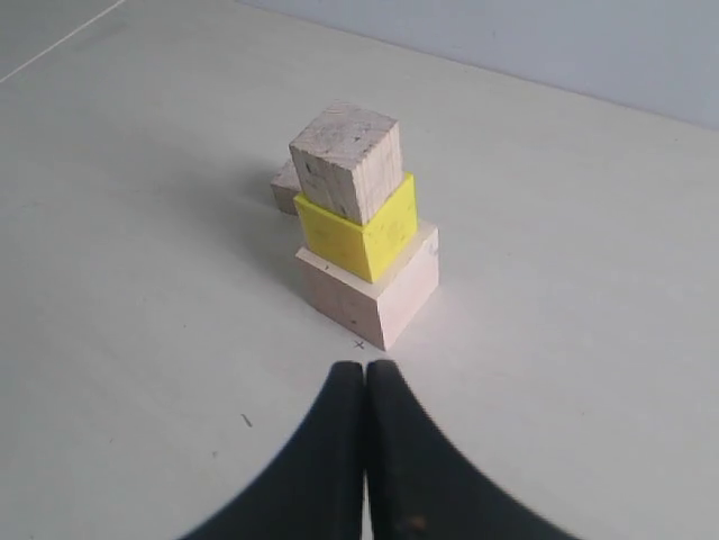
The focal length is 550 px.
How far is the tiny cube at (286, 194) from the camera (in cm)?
56.1
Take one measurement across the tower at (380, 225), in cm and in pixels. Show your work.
Physical span ~ 9.6 cm
Edges: (303, 229), (429, 223)
Span in pixels = sqrt((429 - 303)**2 + (229 - 223)**2) = 126 px
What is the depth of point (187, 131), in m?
0.668
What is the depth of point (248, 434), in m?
0.429
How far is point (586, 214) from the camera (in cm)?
51.6
